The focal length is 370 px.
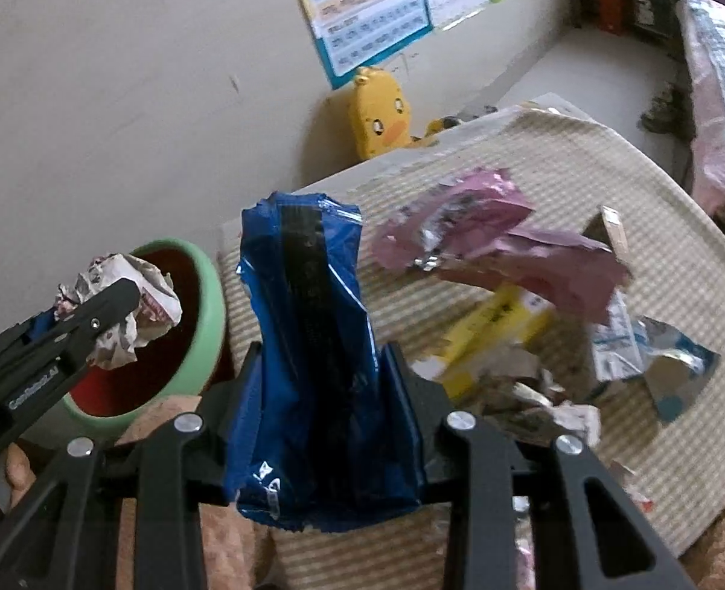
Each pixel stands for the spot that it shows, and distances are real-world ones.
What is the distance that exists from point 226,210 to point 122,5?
427 millimetres

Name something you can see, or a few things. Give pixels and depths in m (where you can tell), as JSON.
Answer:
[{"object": "checked table", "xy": [690, 242]}, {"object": "yellow box", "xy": [497, 332], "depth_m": 0.248}, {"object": "blue foil bag", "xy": [309, 350], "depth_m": 0.106}, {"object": "yellow duck toy", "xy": [379, 118], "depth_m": 0.716}]

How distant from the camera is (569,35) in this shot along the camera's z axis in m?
1.434

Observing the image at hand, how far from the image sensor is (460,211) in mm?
320

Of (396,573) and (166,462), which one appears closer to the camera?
(166,462)

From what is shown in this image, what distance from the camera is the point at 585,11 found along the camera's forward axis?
1405 mm

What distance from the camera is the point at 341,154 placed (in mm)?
803

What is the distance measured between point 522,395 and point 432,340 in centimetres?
11.1

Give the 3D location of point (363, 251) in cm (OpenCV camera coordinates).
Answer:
(0.1, -4.4, 37.1)

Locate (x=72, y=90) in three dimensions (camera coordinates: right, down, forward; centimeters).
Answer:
(-40.3, -28.0, 34.2)

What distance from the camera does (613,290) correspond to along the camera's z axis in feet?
0.643

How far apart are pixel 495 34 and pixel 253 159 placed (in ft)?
3.330

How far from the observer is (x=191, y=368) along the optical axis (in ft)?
1.004

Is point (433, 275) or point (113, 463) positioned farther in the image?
point (433, 275)

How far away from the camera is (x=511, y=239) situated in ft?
0.803

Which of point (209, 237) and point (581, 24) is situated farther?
point (581, 24)

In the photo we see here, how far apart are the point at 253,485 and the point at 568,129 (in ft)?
1.649

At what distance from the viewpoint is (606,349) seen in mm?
211
